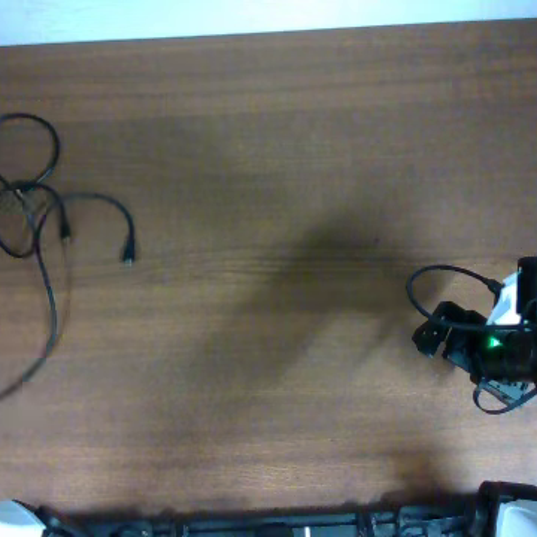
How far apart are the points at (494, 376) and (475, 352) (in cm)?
3.3
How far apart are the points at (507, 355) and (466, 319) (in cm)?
7.4
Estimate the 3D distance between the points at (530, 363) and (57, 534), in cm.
48.4
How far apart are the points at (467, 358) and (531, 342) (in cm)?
15.6
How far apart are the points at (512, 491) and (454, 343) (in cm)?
16.2
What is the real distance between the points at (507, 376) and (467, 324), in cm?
7.4
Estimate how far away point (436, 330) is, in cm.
77.5
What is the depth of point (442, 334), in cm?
77.6
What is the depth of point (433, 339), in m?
0.78
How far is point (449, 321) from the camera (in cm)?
78.1
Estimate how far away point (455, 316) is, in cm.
78.3
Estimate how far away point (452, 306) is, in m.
0.78
